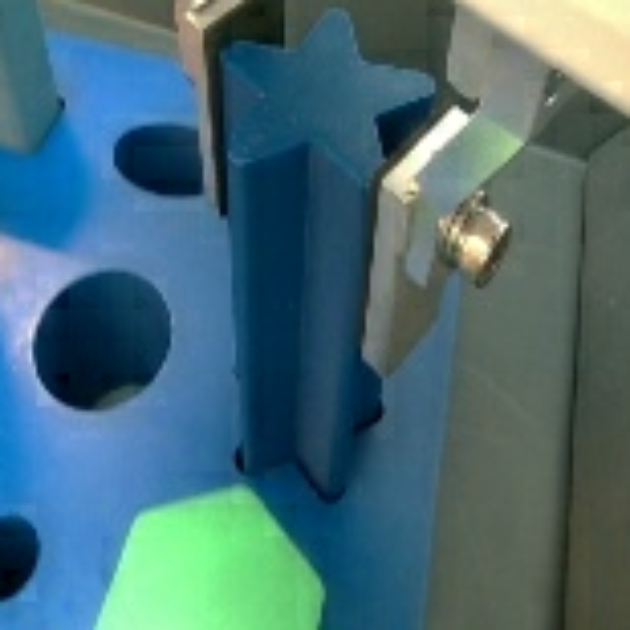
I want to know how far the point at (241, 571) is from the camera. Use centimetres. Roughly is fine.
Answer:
around 11 centimetres
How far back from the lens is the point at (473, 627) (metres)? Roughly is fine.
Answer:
around 0.21 metres
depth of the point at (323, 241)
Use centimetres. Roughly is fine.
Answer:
around 13 centimetres
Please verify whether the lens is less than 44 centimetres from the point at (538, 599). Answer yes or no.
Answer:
yes
